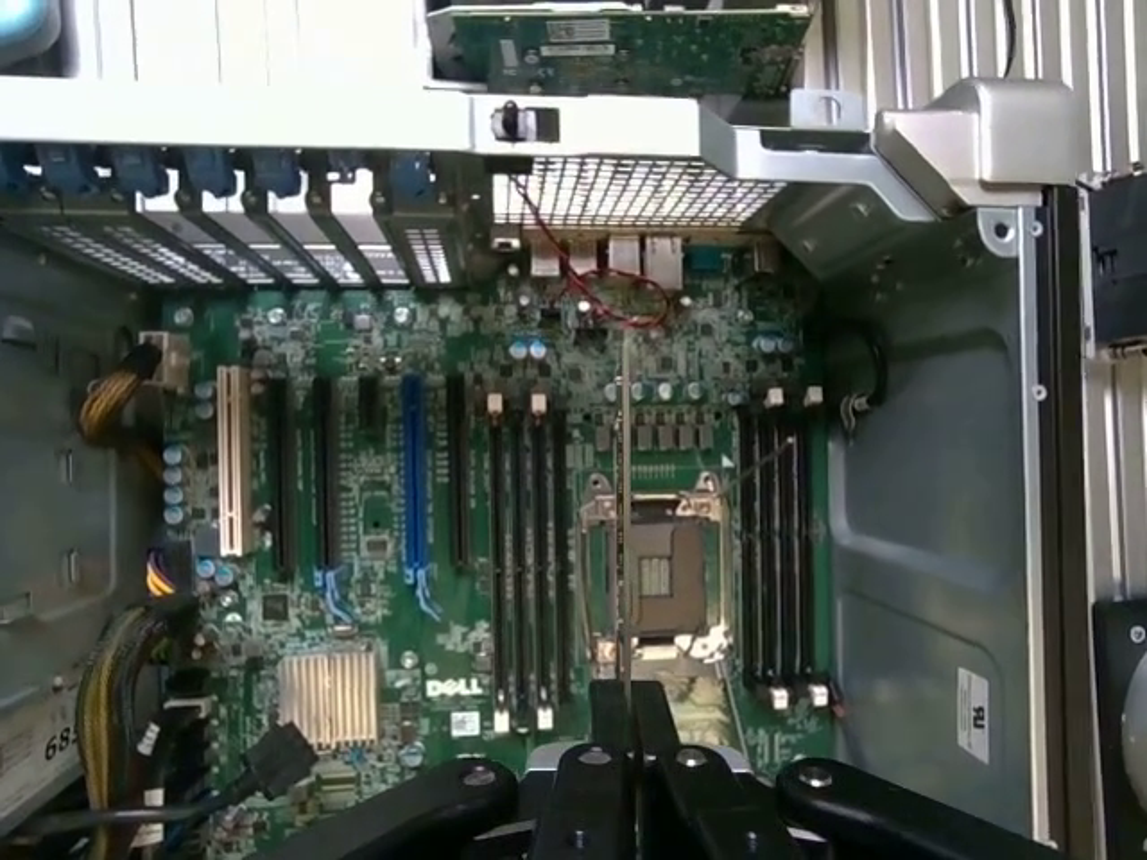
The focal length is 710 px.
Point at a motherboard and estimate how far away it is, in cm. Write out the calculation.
Pixel: (404, 506)
Edges: (194, 578), (824, 519)
Span in the image = √((824 - 194)² + (578 - 519)²) = 633 px
True span ≈ 30.7 cm
Distance = focal length × true span / span in the image = 710 × 30.7 / 633 = 34.4 cm
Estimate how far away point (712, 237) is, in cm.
33.1
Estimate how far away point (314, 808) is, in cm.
33.3
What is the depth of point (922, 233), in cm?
24.1
